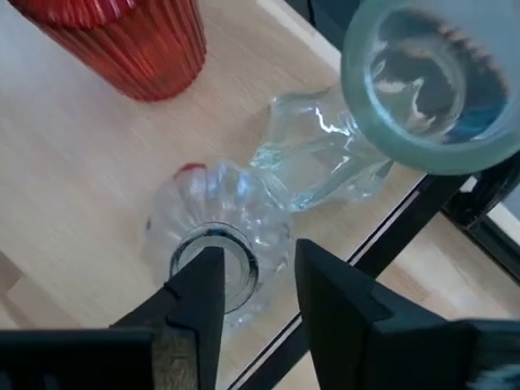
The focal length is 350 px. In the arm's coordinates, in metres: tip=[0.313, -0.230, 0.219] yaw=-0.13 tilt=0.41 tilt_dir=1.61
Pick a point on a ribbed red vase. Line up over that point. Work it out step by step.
Ribbed red vase: pixel (135, 38)
Where the gripper would land: (258, 237)
Gap right in the image: about -0.042 m
Gap up in the image: about 0.071 m
Image right, in the arm's axes = (cos(yaw), sin(yaw)) = (cos(-0.13), sin(-0.13)) = (0.992, -0.130)
Image up, in the arm's axes = (-sin(yaw), cos(yaw)) = (0.130, 0.992)
Move = gap right * image right + gap up * image up = -0.042 * (0.992, -0.130) + 0.071 * (0.130, 0.992) = (-0.032, 0.076) m
New position = tip + move = (0.313, -0.230) + (-0.032, 0.076) = (0.281, -0.154) m
Distance to move = sqrt((-0.032)^2 + 0.076^2) = 0.082 m
Lined up before moving (within 0.02 m)? 0.082 >= 0.02, so no
